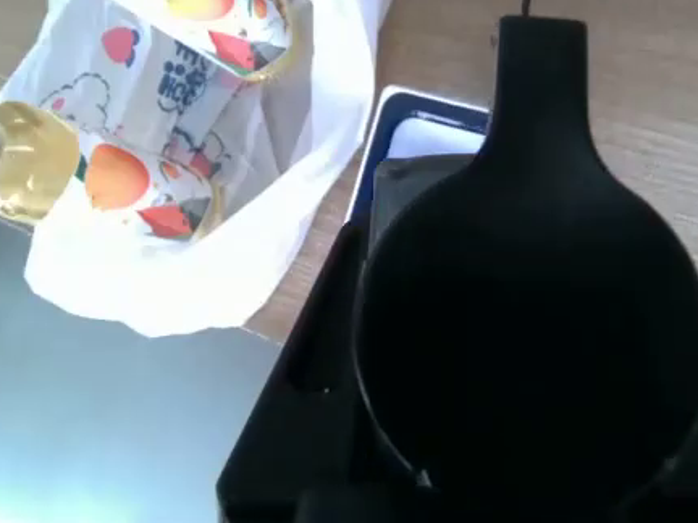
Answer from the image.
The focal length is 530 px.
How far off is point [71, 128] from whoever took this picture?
~32.8 centimeters
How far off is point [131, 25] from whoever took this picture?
~43.3 centimeters
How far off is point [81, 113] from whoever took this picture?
~42.9 centimeters
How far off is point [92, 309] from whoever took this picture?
~36.3 centimeters
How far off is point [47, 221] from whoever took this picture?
~33.2 centimeters
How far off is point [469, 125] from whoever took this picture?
~32.4 centimeters
